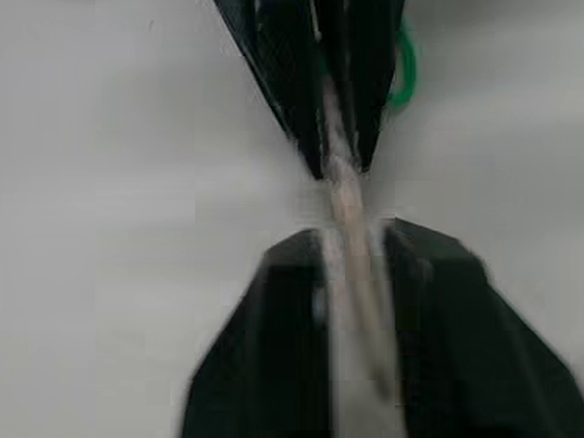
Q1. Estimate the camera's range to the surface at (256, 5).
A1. 8.8 centimeters.

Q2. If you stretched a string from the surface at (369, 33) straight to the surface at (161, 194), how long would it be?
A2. 5.2 centimeters.

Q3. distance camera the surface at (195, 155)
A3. 12.1 centimeters.

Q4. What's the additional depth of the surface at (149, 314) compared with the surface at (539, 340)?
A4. 4.2 centimeters.

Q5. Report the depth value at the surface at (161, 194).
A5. 11.9 centimeters.

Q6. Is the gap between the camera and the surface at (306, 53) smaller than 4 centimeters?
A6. No.

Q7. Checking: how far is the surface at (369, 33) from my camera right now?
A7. 9.1 centimeters.

